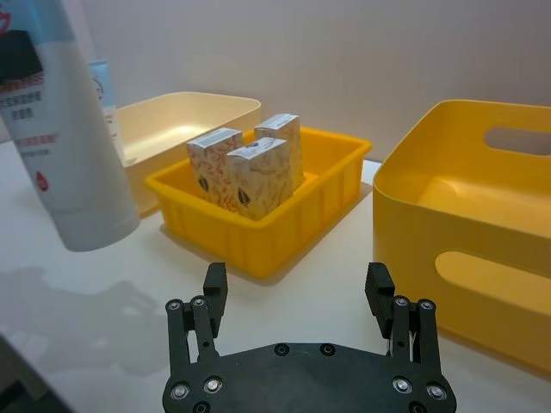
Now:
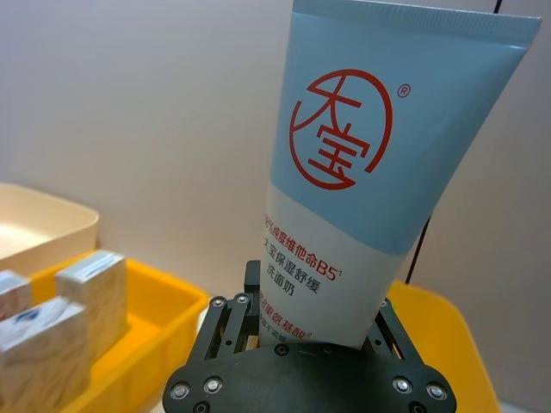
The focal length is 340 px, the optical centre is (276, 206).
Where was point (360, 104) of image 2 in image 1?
out of view
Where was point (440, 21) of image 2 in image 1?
out of view
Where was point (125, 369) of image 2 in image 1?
[322, 180]
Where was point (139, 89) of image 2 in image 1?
out of view
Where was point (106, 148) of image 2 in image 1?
[259, 38]
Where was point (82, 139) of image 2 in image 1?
[238, 36]
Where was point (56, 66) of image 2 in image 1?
out of view
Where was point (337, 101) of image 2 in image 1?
out of view
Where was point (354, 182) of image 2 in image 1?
out of view
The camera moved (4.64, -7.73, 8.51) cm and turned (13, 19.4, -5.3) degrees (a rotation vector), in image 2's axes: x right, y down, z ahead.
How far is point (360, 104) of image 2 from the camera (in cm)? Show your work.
Match in image 1: out of view, so can't triangulate
Estimated depth ≈ 8.5 cm
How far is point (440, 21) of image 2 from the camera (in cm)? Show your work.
Match in image 1: out of view, so can't triangulate
Estimated depth ≈ 7.3 cm
